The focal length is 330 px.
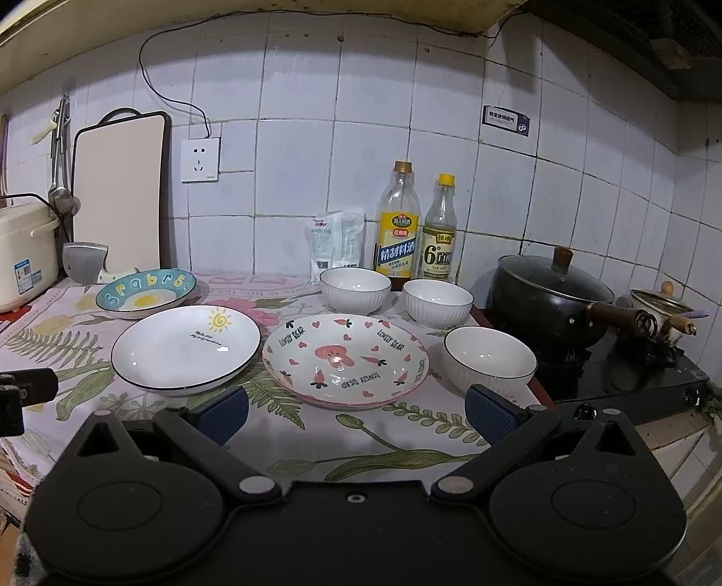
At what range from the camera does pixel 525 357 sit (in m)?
0.38

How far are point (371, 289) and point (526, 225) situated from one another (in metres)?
0.42

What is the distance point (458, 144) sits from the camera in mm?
612

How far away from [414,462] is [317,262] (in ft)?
1.49

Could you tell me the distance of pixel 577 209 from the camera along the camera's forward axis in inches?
26.73

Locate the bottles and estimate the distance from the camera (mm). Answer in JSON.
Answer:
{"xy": [397, 226], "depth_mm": 622}

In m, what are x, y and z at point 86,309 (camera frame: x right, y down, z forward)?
(-0.514, -0.008, 0.490)

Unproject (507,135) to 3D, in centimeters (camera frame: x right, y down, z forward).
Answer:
(32.8, -38.4, 60.4)

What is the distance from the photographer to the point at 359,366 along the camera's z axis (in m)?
0.42

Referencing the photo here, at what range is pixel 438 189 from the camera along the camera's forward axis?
632mm

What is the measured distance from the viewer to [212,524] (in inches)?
1.72

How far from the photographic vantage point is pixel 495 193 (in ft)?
2.17

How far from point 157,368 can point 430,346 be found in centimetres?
38.4

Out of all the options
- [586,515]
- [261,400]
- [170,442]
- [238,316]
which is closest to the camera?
[586,515]

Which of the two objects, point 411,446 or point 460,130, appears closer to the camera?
point 411,446

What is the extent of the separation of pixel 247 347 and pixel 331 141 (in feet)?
1.43

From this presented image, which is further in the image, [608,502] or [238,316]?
[238,316]

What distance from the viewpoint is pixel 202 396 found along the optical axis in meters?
0.34
